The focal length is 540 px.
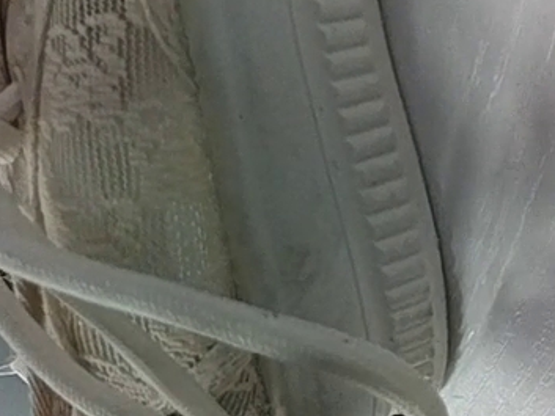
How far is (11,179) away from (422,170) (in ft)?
0.25

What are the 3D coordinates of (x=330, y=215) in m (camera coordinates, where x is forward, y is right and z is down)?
(0.093, 0.009, 0.001)

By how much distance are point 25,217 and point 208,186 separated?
0.03 m

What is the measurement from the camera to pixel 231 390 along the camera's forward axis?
0.09m

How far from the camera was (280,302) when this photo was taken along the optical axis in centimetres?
8.9

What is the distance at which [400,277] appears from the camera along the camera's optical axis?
10.2cm

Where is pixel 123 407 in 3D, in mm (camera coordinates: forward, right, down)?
(73, -22, 29)

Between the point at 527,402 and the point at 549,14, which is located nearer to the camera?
the point at 549,14

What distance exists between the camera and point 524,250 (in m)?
0.09

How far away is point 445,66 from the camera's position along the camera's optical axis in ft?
0.30

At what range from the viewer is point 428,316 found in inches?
4.16

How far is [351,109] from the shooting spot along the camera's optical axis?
0.307 feet

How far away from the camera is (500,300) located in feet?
0.33

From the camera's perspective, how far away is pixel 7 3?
8.4 centimetres

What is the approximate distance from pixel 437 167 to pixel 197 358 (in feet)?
0.19

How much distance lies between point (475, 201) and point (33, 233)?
7.6 cm

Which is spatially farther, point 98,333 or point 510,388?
point 510,388

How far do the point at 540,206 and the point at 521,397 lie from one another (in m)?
0.04

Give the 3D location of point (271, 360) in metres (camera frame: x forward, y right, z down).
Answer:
(0.087, -0.001, 0.025)
